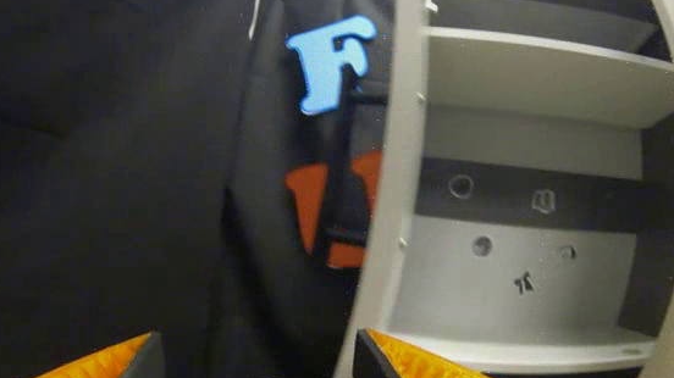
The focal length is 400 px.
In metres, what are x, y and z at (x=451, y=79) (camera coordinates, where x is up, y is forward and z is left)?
(0.187, 0.575, -0.182)

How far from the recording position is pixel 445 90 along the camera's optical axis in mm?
618

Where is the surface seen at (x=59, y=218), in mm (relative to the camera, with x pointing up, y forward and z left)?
(-69, 578, 489)

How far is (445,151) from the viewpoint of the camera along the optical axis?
0.673 m

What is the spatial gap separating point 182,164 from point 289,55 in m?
0.535

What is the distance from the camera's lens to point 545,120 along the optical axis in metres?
0.637

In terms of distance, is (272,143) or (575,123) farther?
(272,143)

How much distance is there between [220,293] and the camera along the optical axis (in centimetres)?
106.6

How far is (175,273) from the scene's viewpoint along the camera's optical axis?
0.928 metres

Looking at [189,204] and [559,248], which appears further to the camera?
[189,204]

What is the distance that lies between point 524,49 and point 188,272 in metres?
0.950

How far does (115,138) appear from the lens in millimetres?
684

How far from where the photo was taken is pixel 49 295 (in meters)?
0.563

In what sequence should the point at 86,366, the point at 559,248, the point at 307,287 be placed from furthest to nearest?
the point at 307,287 → the point at 559,248 → the point at 86,366

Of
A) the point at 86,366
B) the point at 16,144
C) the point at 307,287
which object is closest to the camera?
the point at 86,366

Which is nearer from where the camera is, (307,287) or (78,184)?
(78,184)

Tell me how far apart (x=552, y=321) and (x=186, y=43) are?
103.6 cm

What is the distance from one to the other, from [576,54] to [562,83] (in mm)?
94

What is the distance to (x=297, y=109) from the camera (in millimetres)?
1140

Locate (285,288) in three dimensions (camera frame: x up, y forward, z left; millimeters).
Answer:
(-313, 1057, 136)

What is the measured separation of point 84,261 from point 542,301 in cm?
86.0

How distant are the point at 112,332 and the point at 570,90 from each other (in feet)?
3.402

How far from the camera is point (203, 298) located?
104.1 centimetres
